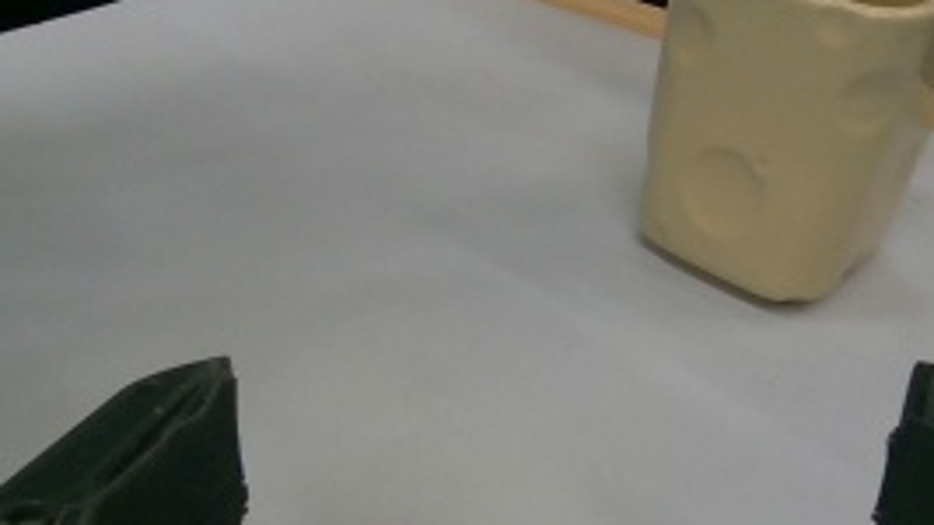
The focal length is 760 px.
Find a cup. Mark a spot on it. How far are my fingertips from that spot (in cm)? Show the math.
Where the fingertips would meet: at (544, 414), depth ≈ 11.2 cm
Cup: at (802, 110), depth ≈ 22.9 cm
Forward = object depth − fingertip depth = 22.9 − 11.2 = 11.7 cm
Right of the fingertips ≈ 8.8 cm
Down from the fingertips ≈ -8.3 cm
Distance = √(forward² + right² + down²) = √(11.7² + 8.8² + (-8.3)²) = 16.8 cm
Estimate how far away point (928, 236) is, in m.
0.317
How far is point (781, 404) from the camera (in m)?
0.249
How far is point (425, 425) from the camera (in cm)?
24.4
